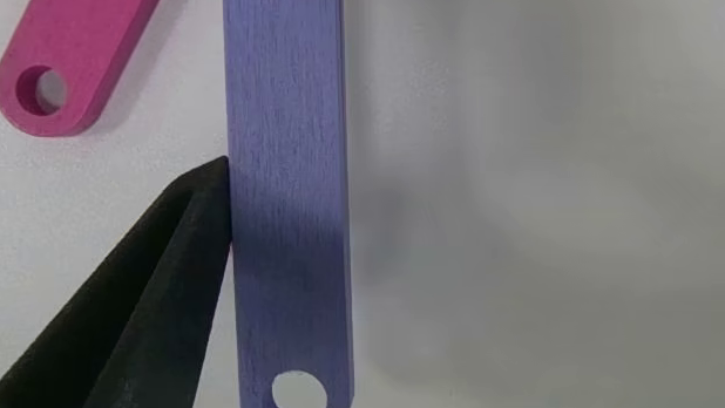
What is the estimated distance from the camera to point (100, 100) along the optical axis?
5.87 inches

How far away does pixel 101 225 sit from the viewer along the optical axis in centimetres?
15.5

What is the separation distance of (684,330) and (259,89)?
0.302ft

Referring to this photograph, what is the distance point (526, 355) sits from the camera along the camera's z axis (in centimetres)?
14.6

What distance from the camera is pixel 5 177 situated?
0.16 metres

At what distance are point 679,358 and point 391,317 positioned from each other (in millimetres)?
58

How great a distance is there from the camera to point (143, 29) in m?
0.15

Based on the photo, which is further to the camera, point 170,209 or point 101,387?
point 170,209

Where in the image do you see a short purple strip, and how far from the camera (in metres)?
(286,171), 0.124 metres

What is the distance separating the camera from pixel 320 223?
0.12 metres

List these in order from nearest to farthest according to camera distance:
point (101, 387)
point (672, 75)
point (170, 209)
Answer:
point (101, 387) < point (170, 209) < point (672, 75)

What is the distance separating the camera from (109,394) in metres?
0.08

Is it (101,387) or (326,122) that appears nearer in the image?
(101,387)

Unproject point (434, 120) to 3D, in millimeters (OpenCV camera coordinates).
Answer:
(14, -16, 145)

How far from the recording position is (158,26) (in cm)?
15.1

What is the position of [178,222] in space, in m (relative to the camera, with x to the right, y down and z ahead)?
(-0.024, 0.003, 0.107)

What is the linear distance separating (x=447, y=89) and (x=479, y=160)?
0.01 m

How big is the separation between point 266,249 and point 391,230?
1.21 inches
